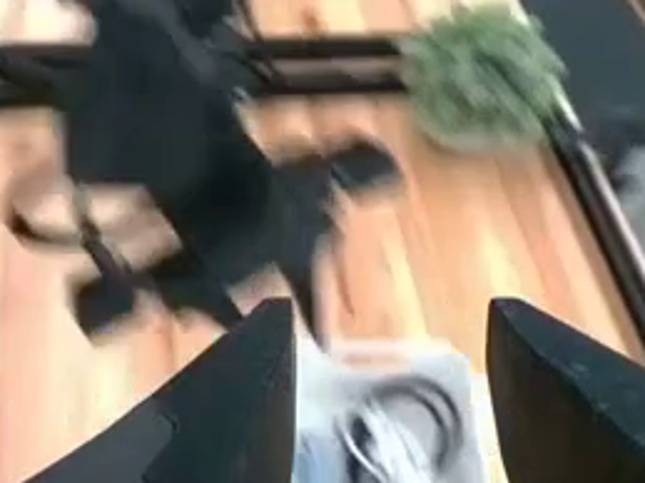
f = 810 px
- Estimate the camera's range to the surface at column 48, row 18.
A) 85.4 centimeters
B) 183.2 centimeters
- A) 85.4 centimeters
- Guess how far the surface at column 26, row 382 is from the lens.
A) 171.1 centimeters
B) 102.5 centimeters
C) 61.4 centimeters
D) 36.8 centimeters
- C) 61.4 centimeters
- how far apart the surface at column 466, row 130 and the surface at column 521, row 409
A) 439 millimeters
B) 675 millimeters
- B) 675 millimeters
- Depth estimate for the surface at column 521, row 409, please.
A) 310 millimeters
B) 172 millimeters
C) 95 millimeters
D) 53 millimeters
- C) 95 millimeters
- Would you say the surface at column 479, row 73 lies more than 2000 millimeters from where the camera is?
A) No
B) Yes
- A) No
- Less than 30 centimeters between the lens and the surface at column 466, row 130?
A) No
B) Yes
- A) No
